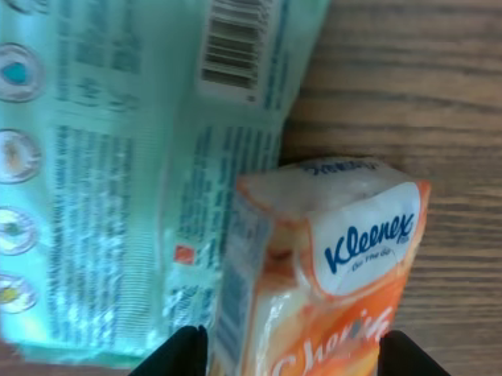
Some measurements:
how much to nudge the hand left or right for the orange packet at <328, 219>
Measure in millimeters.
right 7
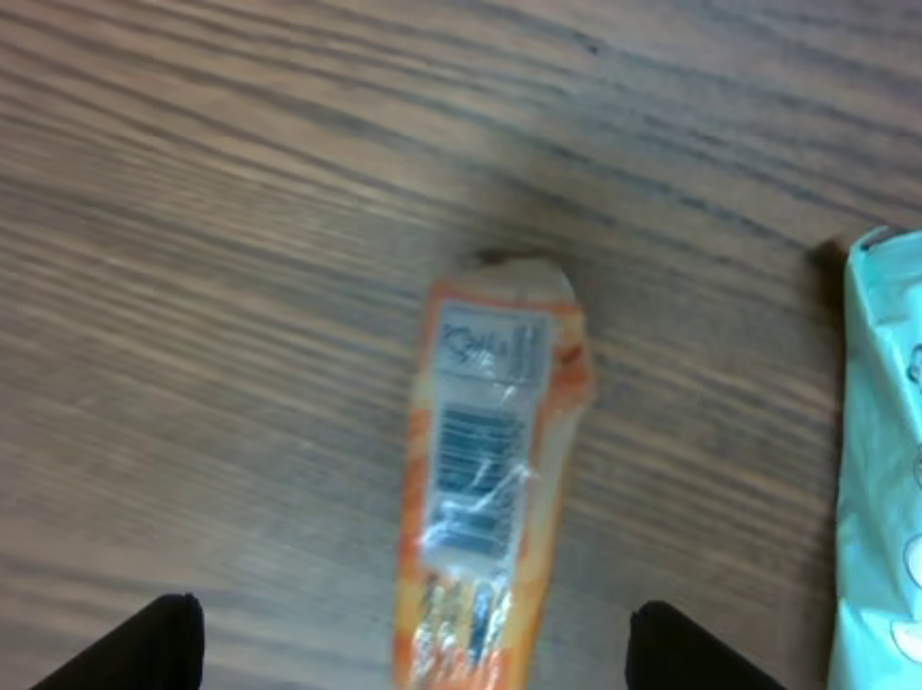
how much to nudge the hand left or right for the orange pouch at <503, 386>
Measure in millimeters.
right 13
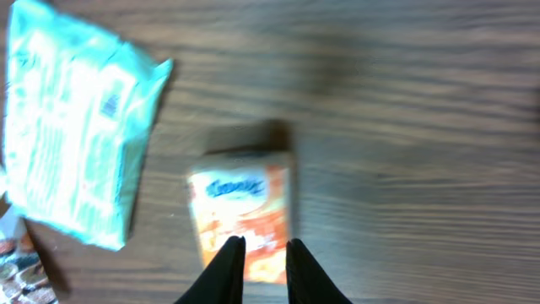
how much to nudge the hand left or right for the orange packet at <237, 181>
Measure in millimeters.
left 15
